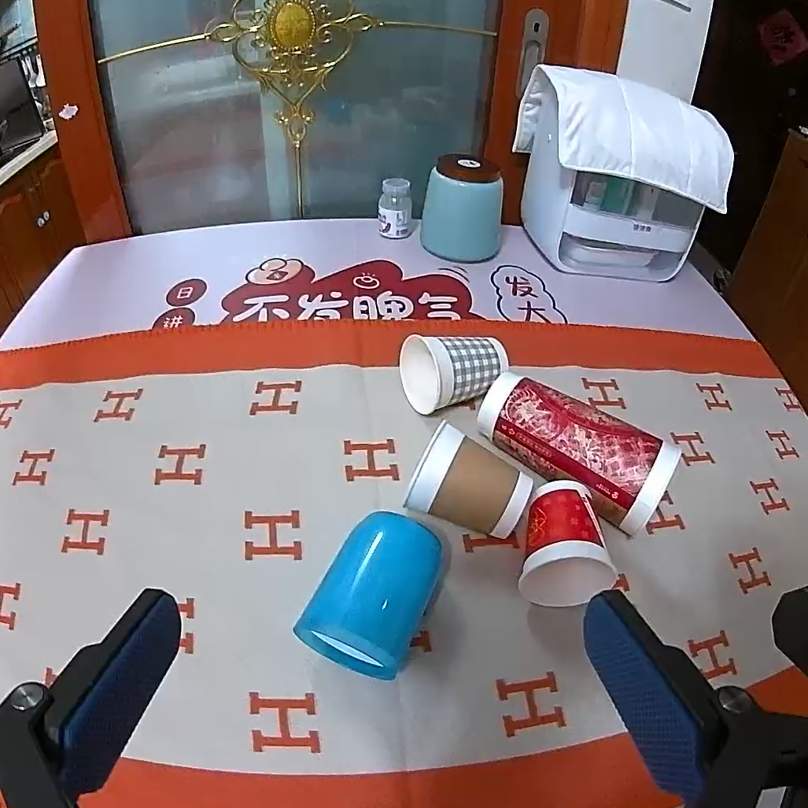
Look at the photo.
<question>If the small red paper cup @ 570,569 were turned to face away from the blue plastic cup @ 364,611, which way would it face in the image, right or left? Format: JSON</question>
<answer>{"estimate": "right"}</answer>
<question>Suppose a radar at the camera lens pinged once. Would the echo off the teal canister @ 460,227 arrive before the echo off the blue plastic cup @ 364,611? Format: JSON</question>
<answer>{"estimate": "no"}</answer>
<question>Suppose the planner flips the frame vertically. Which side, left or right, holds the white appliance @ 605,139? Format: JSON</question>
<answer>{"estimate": "right"}</answer>
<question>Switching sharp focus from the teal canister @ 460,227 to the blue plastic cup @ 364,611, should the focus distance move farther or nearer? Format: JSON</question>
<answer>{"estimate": "nearer"}</answer>
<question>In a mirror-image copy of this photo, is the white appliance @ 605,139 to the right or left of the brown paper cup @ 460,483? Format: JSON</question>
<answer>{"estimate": "left"}</answer>
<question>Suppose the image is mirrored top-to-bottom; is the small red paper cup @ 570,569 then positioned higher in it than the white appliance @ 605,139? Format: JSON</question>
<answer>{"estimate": "yes"}</answer>
